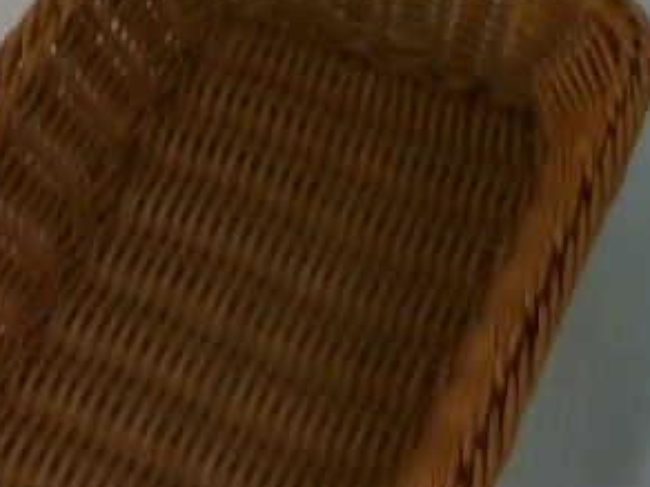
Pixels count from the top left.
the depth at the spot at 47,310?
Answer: 47.0 cm
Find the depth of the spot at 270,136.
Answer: 49.0 cm
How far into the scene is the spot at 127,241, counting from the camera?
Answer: 47.9 cm
